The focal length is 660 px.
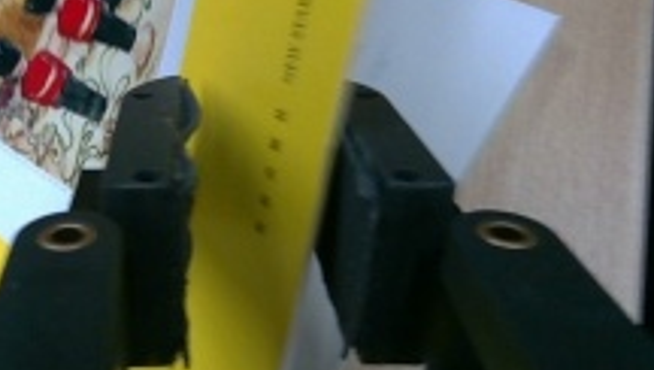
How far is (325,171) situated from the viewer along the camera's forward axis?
9.6 centimetres

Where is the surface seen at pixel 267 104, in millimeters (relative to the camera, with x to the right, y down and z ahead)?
(-10, -14, 113)

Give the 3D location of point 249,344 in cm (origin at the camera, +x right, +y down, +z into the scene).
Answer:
(-1.4, 2.8, 11.7)

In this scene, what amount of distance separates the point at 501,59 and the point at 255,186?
2.82 inches

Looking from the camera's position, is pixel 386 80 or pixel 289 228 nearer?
pixel 289 228

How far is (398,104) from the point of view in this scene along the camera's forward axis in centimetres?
15.2

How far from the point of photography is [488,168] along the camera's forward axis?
14.5cm

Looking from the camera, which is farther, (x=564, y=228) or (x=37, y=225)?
(x=564, y=228)

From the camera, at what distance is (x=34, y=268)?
0.066m

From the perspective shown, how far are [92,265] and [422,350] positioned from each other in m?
0.045

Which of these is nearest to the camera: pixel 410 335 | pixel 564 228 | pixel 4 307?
pixel 4 307

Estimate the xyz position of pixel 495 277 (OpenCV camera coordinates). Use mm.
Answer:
(17, 9, 72)

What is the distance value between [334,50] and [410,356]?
4.3 cm

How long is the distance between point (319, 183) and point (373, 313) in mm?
20

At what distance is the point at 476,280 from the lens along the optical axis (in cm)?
7.1

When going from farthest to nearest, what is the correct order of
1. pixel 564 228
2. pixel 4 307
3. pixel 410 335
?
1. pixel 564 228
2. pixel 410 335
3. pixel 4 307

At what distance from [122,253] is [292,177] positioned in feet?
0.110

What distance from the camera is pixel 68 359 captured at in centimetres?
5.5

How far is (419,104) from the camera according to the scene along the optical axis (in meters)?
0.152

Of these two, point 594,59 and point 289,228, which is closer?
point 289,228

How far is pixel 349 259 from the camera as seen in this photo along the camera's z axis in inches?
3.52

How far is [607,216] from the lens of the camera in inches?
5.44
